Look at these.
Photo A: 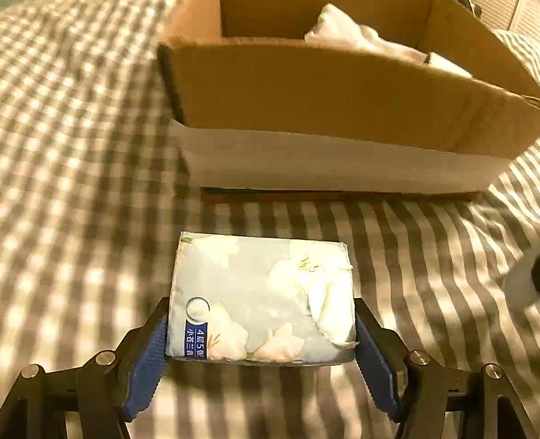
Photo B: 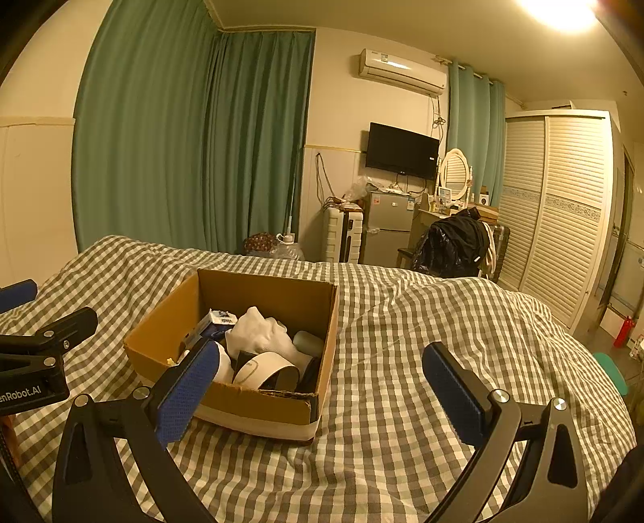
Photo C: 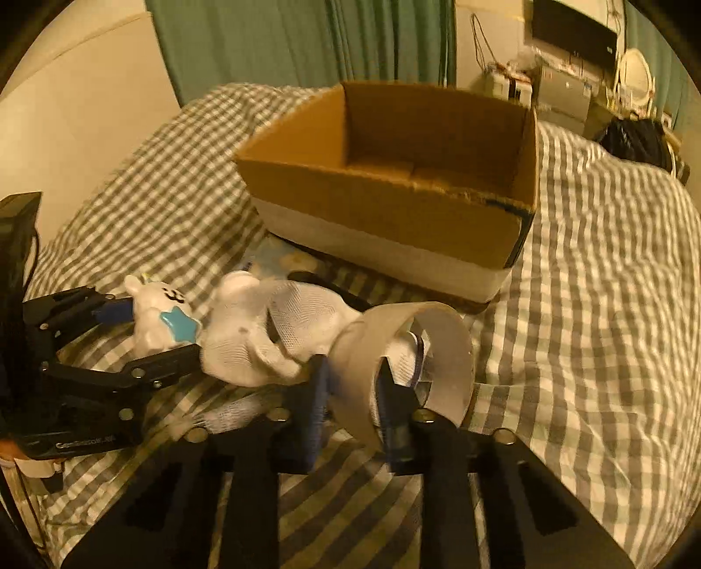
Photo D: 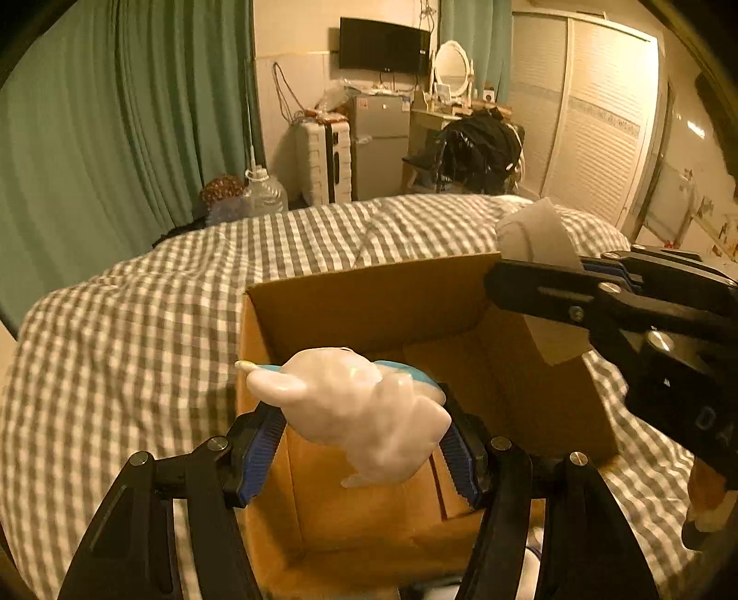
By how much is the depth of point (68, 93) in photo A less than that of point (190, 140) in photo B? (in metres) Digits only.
1.457
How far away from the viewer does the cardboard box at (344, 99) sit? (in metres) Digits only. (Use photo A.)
0.100
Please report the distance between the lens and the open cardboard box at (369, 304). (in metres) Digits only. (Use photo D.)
0.219
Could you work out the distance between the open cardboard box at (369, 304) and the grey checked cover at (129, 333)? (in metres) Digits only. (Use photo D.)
0.226
